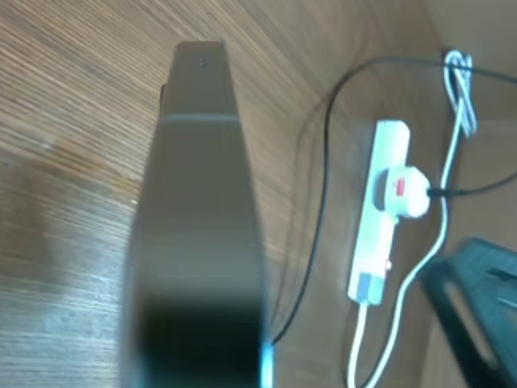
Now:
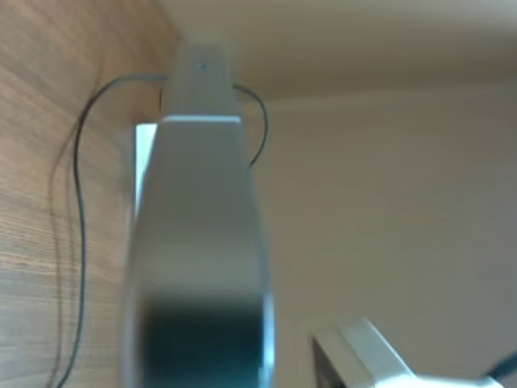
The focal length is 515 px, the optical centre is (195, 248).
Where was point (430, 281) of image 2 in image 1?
out of view
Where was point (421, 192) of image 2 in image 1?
out of view
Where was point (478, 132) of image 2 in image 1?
out of view
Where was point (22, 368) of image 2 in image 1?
hidden
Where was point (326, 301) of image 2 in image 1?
out of view
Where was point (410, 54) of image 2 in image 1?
out of view
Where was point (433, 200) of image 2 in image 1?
out of view
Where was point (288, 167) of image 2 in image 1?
out of view
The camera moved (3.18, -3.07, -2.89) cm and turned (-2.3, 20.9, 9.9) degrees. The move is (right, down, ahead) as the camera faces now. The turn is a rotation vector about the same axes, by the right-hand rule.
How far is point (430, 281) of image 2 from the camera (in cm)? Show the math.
In image 1: out of view, so can't triangulate
Estimated depth ~ 91.6 cm
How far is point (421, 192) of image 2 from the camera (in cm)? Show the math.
In image 1: out of view, so can't triangulate
Estimated depth ~ 93.9 cm
